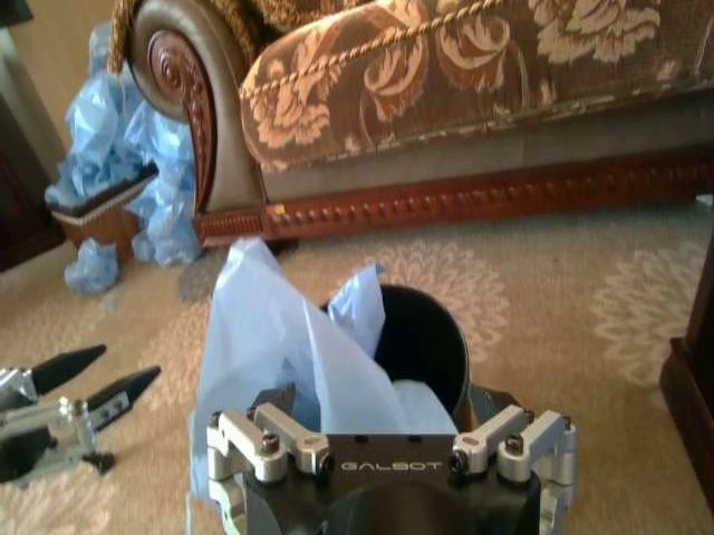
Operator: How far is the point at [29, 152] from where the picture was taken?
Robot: around 178.4 cm
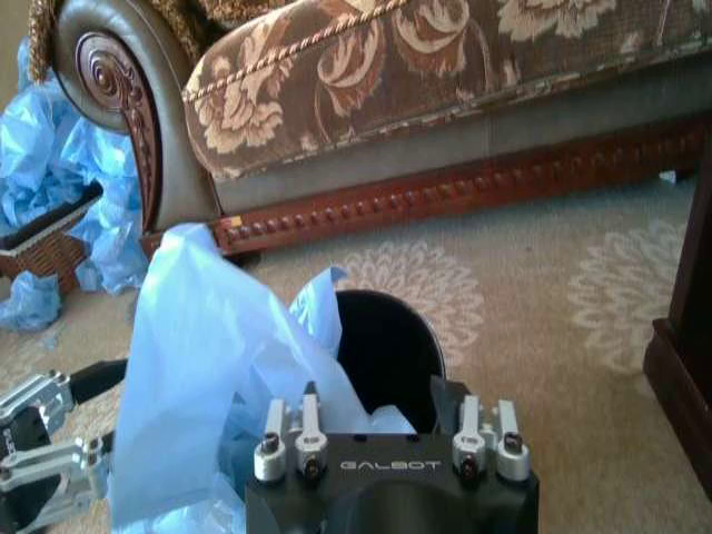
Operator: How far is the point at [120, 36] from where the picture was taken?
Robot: around 78.9 cm
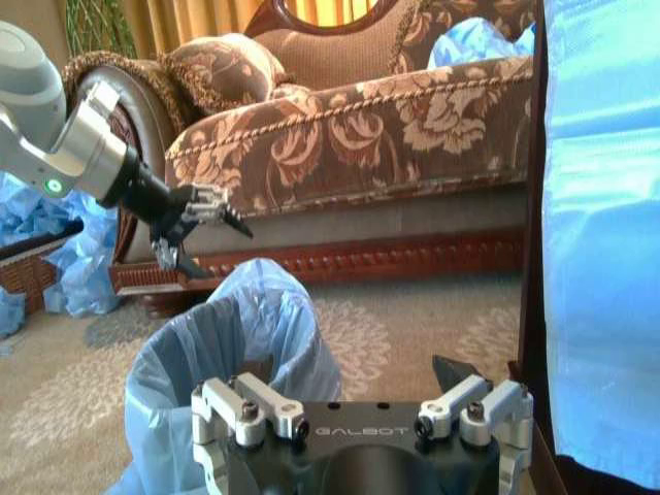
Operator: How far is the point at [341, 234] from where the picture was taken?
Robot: around 95.6 cm
